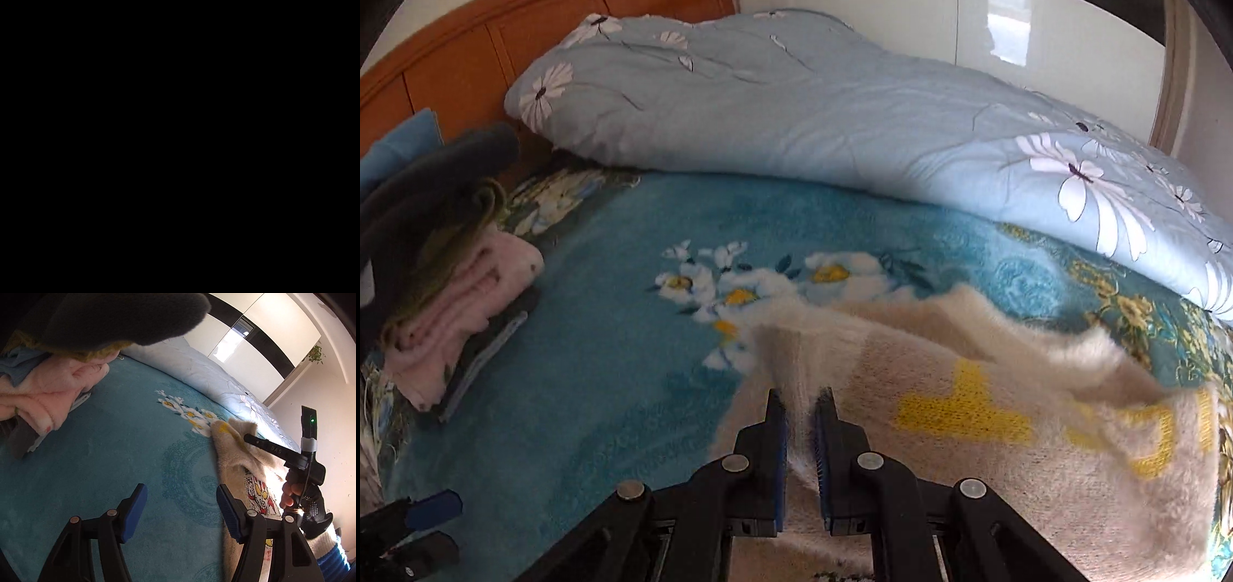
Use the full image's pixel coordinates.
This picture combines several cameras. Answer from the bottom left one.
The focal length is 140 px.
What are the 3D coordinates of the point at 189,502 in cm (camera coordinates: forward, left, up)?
(19.2, -1.3, -7.8)

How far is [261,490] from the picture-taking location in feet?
0.921

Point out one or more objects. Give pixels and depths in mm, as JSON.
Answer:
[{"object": "teal floral blanket", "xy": [99, 459], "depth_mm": 159}]

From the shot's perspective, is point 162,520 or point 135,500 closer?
point 135,500

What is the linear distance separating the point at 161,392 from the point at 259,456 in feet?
0.978

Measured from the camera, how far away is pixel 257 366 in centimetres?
131.4

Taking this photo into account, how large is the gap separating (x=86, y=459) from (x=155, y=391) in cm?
25.9

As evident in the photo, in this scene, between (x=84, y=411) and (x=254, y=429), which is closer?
(x=84, y=411)

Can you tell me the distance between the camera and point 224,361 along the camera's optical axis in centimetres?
137.3

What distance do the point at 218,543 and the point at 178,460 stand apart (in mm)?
153

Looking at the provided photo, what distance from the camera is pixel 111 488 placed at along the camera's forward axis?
147 mm

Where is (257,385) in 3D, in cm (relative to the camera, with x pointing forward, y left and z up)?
(149.4, -105.6, 87.8)

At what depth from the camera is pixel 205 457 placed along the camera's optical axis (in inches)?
10.88

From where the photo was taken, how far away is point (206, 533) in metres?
0.170

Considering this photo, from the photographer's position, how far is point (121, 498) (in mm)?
147

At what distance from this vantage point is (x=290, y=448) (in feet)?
2.127

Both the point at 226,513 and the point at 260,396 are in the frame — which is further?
the point at 260,396

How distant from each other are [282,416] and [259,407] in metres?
2.402
